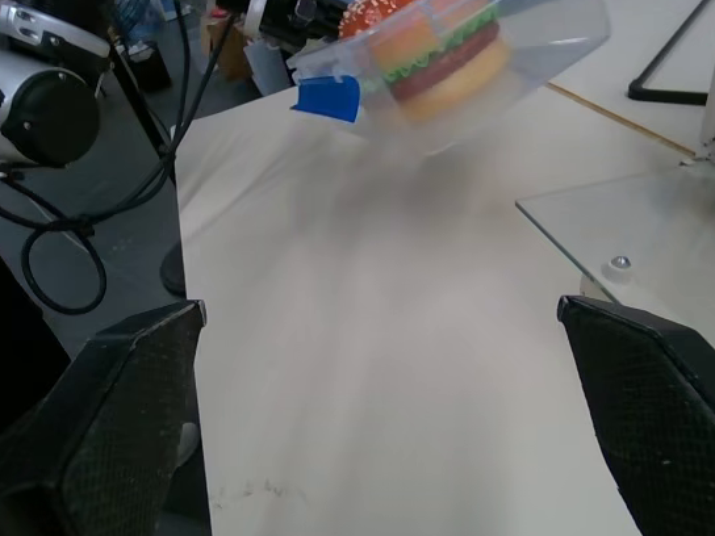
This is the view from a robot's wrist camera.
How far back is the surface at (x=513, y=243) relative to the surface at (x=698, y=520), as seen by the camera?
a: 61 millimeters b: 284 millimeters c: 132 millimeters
b

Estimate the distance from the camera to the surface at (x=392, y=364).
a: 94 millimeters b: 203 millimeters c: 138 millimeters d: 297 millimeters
d

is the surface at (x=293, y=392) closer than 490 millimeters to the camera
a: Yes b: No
a

